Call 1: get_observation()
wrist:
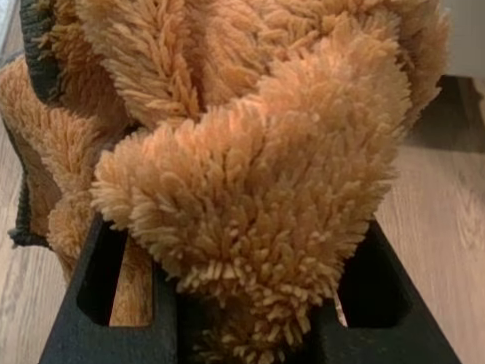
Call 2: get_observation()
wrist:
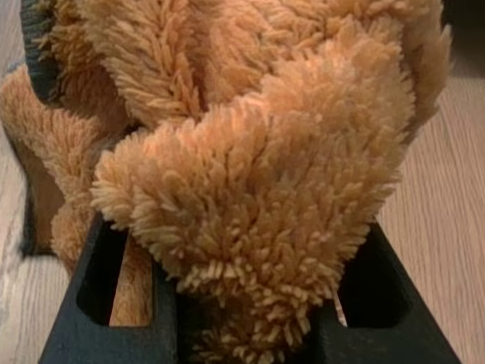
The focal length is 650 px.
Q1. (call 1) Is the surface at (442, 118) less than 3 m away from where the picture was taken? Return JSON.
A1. {"result": true}

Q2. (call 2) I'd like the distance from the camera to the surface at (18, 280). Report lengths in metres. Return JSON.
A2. {"result_m": 0.754}

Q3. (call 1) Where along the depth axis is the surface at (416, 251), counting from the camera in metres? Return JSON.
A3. {"result_m": 1.064}

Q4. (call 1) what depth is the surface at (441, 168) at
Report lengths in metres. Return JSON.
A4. {"result_m": 1.159}

